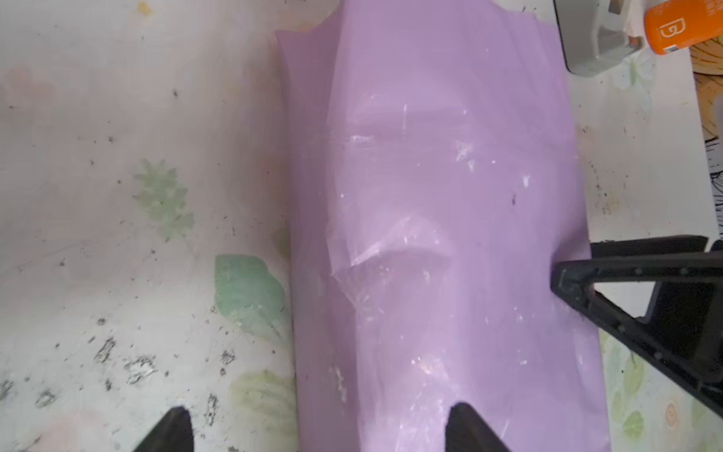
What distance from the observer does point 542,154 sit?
8.01 inches

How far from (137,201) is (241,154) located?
0.174 ft

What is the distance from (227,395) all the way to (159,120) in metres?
0.123

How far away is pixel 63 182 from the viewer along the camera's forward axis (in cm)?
15.1

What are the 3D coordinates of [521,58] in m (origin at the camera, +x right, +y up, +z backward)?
(0.076, 0.077, -0.200)

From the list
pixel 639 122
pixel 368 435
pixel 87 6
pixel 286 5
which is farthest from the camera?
pixel 639 122

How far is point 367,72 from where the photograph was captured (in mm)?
147

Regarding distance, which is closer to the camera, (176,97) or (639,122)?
(176,97)

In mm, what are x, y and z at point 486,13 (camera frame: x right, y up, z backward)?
(57, 93, -188)

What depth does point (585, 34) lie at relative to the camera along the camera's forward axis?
1.186 ft

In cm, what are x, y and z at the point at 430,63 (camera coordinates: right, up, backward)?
(2.7, 6.2, -16.4)

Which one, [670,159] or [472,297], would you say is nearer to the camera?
[472,297]

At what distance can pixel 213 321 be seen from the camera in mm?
183

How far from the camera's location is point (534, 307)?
19.4 centimetres

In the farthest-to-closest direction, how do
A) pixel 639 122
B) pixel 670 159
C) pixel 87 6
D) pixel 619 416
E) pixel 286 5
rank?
pixel 670 159 → pixel 639 122 → pixel 619 416 → pixel 286 5 → pixel 87 6

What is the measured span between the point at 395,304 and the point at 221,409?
99 millimetres

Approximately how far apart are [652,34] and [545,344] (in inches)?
17.61

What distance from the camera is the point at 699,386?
0.615 feet

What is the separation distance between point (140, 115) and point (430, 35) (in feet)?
0.430

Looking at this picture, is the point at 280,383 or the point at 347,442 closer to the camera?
the point at 347,442

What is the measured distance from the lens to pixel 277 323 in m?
0.202

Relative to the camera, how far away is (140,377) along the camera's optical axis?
0.164m

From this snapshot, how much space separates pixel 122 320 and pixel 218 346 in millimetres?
43
